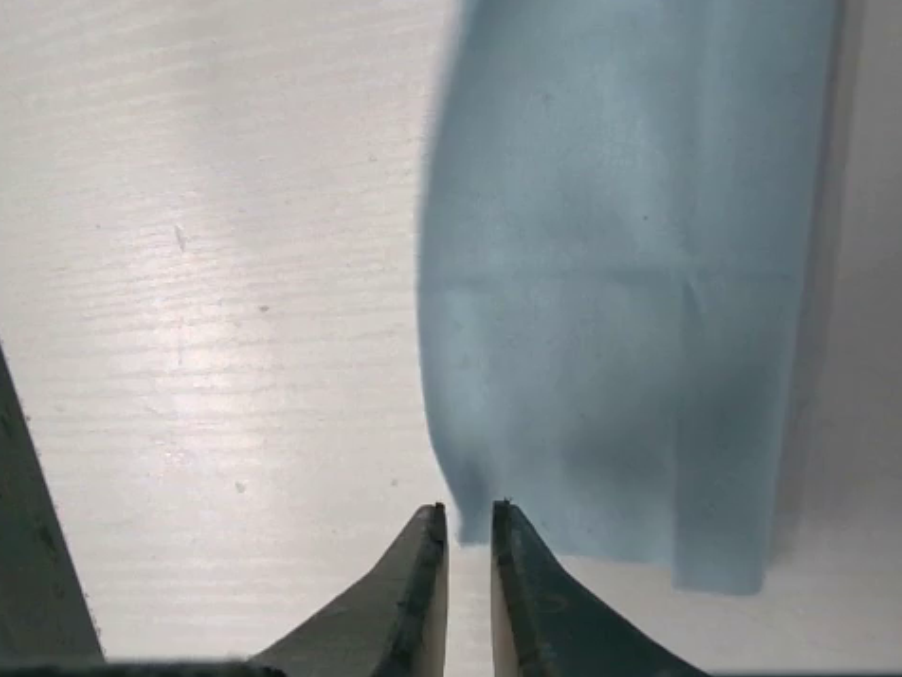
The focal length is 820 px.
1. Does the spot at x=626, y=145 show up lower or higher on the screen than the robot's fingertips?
higher
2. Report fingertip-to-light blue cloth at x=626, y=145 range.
73 millimeters
